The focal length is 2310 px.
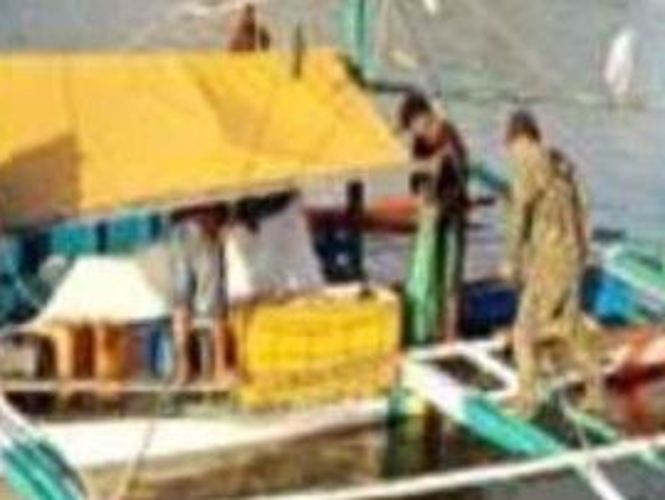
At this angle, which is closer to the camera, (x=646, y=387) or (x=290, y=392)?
(x=290, y=392)

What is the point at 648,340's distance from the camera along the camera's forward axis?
59.8 ft

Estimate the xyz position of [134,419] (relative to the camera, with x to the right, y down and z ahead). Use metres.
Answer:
(-1.29, 1.11, 15.26)

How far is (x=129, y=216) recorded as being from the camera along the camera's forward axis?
15.4m

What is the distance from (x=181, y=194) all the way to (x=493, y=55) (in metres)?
24.0

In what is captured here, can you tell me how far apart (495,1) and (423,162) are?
102ft

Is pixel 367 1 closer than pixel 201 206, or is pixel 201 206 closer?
pixel 201 206

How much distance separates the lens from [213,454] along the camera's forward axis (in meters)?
16.1

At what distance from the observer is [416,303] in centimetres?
1649

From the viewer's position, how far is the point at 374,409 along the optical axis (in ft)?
54.6

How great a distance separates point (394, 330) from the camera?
15945 mm

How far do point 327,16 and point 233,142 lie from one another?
24456 mm

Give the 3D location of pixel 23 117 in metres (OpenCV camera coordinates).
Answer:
(-2.04, -0.87, 15.55)

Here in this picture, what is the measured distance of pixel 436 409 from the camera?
16.6 m

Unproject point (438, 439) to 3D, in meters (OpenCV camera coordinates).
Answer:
(0.78, 1.39, 16.95)

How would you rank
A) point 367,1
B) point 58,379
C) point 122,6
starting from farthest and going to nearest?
point 122,6, point 367,1, point 58,379

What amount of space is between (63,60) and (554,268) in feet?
12.2

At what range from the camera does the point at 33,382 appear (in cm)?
1450

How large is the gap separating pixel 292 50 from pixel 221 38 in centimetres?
1800

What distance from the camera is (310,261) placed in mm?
16661

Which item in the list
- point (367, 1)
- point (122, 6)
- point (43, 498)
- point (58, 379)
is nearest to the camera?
point (43, 498)

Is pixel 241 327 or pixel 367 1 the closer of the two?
pixel 241 327

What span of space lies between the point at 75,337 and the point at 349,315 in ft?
6.13
